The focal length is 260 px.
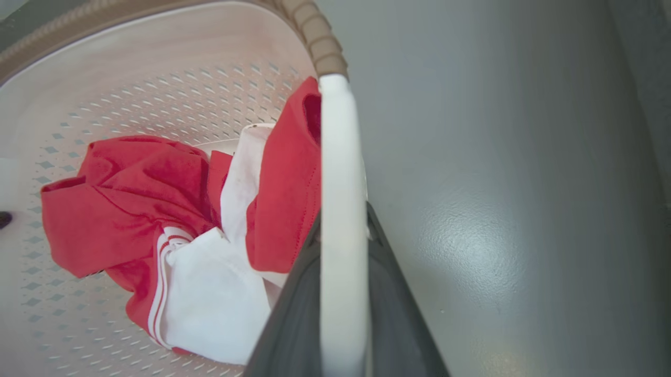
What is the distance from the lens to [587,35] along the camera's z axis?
18.7cm

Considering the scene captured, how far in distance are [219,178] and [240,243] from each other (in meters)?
0.064

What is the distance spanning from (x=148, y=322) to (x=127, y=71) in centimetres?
17.3

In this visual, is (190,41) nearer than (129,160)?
Yes

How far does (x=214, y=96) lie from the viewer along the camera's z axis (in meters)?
0.189

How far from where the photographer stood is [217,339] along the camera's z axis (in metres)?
0.169

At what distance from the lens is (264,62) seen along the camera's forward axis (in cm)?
15.6

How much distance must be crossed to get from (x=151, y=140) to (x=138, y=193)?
5.2cm

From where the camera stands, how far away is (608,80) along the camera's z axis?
173mm

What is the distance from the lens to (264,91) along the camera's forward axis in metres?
0.180

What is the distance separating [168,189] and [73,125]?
0.093 m

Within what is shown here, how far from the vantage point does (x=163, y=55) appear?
0.506 ft

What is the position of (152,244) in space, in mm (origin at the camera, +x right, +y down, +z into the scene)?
(-129, 40, 178)

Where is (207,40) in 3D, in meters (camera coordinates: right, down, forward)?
(-0.074, -0.086, 0.145)

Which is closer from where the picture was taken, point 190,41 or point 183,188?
point 190,41

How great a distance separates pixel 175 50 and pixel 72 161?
0.143 metres

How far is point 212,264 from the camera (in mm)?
167

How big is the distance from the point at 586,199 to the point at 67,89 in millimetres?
385

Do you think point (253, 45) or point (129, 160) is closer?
point (253, 45)

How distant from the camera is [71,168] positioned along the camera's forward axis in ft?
0.665

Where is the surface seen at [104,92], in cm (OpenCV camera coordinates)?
(-16.4, -6.8, 17.4)
